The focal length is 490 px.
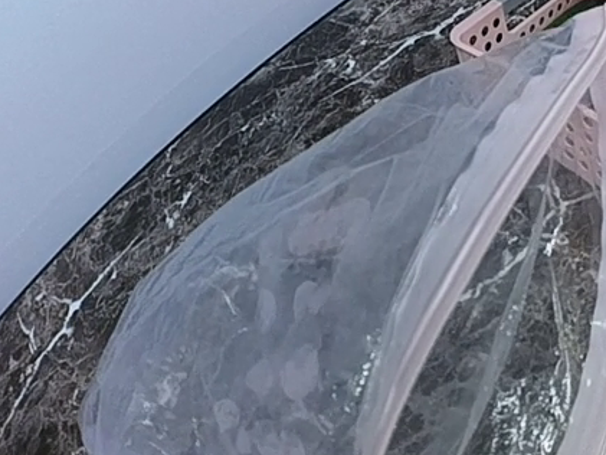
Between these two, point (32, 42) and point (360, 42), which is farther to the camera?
point (360, 42)

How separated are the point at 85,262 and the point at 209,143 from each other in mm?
184

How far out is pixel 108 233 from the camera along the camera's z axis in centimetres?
50.3

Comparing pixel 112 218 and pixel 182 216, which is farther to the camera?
pixel 112 218

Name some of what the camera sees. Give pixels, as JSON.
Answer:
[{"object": "clear zip-top bag", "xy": [264, 347]}]

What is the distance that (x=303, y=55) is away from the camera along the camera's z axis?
540 millimetres

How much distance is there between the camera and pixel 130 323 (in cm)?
40.6

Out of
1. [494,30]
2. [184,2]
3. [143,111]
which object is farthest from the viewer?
[143,111]

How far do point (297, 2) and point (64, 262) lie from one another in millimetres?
412

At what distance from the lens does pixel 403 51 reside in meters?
0.483

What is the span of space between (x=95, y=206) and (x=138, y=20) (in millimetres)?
218

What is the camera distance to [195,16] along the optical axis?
50.7 centimetres

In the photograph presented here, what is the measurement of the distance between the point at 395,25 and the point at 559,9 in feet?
0.612

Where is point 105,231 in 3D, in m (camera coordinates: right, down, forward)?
(-0.213, 0.004, 0.506)

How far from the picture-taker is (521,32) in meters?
0.380

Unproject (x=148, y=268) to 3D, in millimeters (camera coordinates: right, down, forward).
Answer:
(-145, 39, 451)

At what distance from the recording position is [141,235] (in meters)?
0.479

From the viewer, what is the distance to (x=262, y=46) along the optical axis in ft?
1.892
